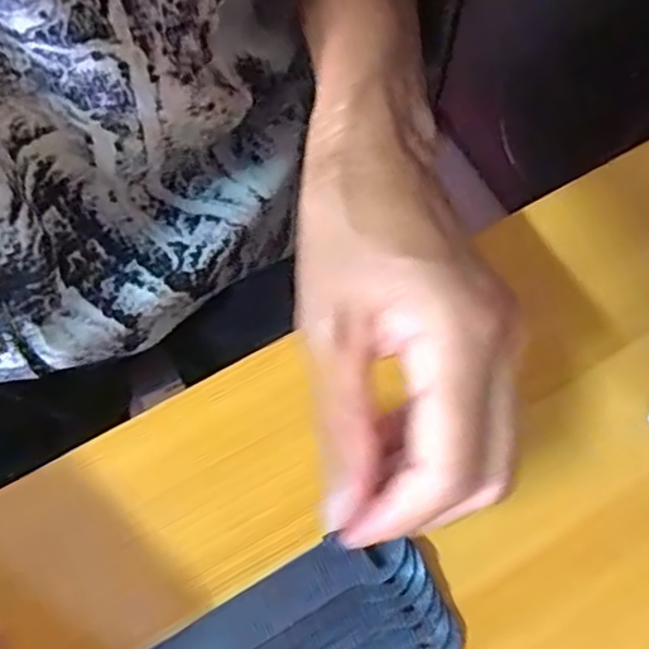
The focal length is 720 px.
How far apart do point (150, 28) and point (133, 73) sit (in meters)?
0.014

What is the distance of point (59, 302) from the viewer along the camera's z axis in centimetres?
28.6

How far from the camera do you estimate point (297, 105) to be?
0.354 metres

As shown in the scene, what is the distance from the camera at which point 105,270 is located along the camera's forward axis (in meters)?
0.300

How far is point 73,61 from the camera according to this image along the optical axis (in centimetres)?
21.2

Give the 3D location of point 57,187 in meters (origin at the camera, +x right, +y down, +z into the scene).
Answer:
(-0.101, -0.052, 0.285)

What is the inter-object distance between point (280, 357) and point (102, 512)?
90 millimetres

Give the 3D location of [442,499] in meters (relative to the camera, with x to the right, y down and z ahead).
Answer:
(0.034, 0.050, 0.202)

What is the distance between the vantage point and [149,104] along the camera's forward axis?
241mm

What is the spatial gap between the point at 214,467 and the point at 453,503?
4.53 inches

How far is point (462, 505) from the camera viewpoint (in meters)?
0.205

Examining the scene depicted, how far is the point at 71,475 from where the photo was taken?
27.5 cm

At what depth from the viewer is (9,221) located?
0.253 metres

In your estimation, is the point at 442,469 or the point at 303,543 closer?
the point at 442,469

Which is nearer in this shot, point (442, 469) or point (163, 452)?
point (442, 469)

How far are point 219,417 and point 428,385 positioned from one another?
0.124m

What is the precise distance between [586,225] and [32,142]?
224mm

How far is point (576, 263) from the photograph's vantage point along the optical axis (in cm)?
30.6

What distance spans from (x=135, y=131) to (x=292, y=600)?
0.175 metres

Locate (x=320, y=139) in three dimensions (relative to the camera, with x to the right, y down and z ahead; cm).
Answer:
(0.0, -6.1, 24.0)
